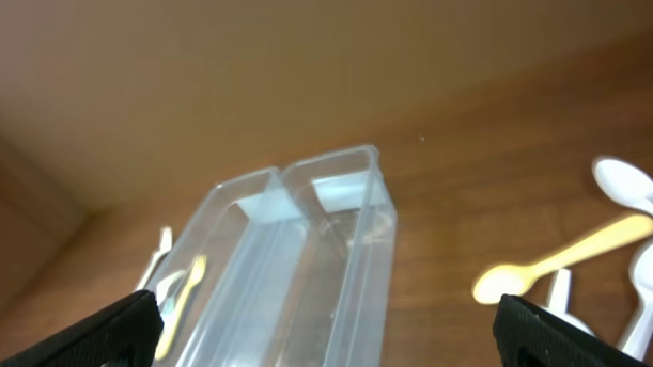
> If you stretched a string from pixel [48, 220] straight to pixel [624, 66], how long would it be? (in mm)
1242 mm
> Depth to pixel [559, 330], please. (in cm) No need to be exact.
7 cm
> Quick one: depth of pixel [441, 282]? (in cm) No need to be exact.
34 cm
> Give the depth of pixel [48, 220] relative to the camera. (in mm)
912 mm
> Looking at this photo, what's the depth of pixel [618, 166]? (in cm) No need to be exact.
33 cm
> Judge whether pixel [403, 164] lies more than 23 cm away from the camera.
yes
